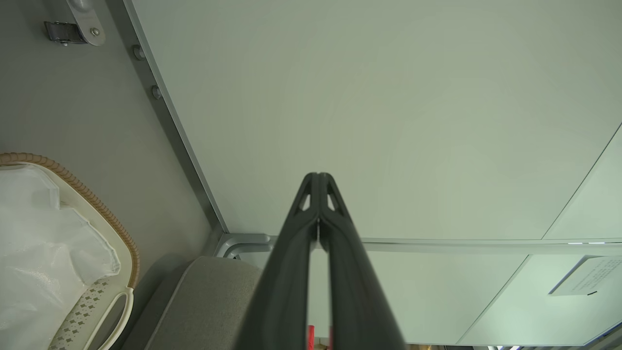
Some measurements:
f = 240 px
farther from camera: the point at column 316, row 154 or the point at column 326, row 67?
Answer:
the point at column 316, row 154
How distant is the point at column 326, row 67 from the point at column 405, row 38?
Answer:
16.7 centimeters
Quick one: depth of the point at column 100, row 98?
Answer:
49.3 centimeters
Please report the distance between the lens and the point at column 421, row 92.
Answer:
52.7 centimeters
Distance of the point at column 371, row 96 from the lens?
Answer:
54.7 centimeters
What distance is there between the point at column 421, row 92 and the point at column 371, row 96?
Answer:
10.9 centimeters
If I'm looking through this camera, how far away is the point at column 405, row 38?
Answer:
46.9 centimeters
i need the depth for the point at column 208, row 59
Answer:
53.4 centimeters
